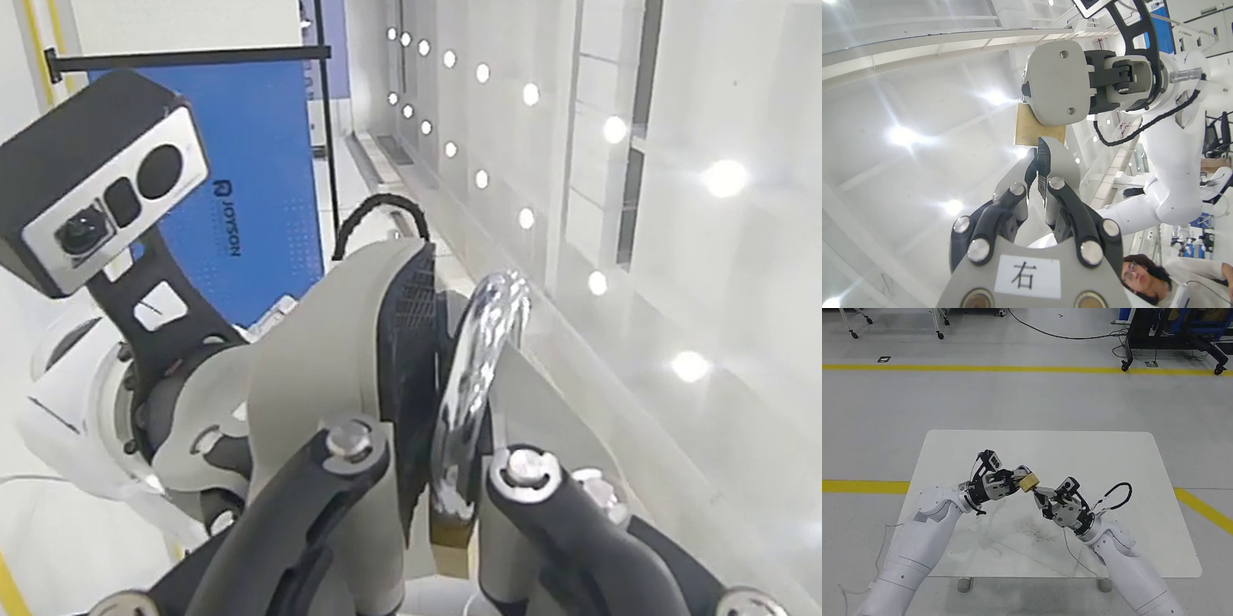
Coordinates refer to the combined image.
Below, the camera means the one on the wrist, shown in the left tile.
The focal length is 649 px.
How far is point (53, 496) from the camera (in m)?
2.269
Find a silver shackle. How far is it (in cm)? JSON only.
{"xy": [483, 354], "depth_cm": 11.6}
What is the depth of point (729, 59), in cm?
494.7
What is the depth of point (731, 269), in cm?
514.2
